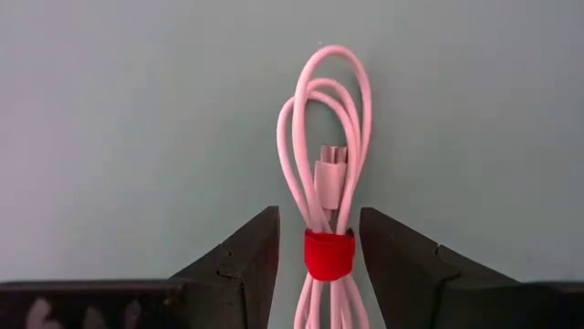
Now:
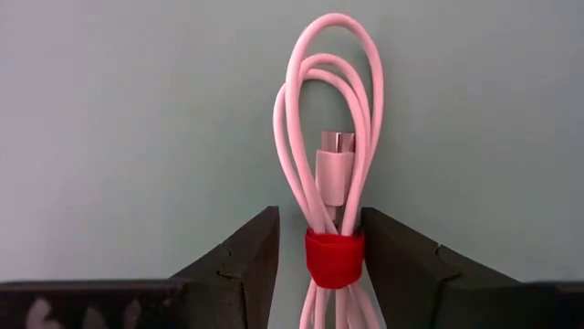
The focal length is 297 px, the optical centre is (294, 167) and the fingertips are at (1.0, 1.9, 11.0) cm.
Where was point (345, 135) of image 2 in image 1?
[340, 149]
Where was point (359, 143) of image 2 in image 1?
[351, 154]
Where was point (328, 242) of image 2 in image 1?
[325, 241]
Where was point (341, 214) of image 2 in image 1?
[336, 216]
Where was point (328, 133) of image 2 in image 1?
[327, 147]
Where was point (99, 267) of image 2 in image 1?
[106, 265]
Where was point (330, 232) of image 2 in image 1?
[326, 232]
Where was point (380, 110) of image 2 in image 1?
[369, 125]
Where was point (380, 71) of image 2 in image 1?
[370, 95]
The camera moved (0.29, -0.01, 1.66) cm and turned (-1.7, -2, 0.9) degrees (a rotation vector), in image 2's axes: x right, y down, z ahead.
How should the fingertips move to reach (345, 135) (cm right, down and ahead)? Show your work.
Match in image 1: (340, 149)
Lens distortion: small
Without the rotation = (340, 149) rotated by (1.7, 2, -0.9) degrees = (350, 139)
Shift in x = 350 - 345 = 5 px, too small to triangulate
Depth by eye ≈ 10.5 cm
Right of the camera = (x - centre x) * depth / focal length = (345 - 294) * 10.5 / 297 = 1.8 cm
Down from the camera = (y - centre y) * depth / focal length = (135 - 167) * 10.5 / 297 = -1.1 cm
From the fingertips = (right, down, depth) - fingertips = (1.8, -1.1, 10.5) - (1.0, 1.9, 11.0) = (0.8, -3.0, -0.5) cm
Between the fingers? no
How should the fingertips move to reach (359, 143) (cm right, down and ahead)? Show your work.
Match in image 1: (351, 154)
Lens distortion: small
Without the rotation = (351, 154) rotated by (1.7, 2, -0.9) degrees = (362, 144)
Shift in x = 362 - 359 = 3 px, too small to triangulate
Depth by eye ≈ 10.3 cm
Right of the camera = (x - centre x) * depth / focal length = (359 - 294) * 10.3 / 297 = 2.3 cm
Down from the camera = (y - centre y) * depth / focal length = (143 - 167) * 10.3 / 297 = -0.8 cm
From the fingertips = (right, down, depth) - fingertips = (2.3, -0.8, 10.3) - (1.0, 1.9, 11.0) = (1.3, -2.7, -0.7) cm
Between the fingers? no
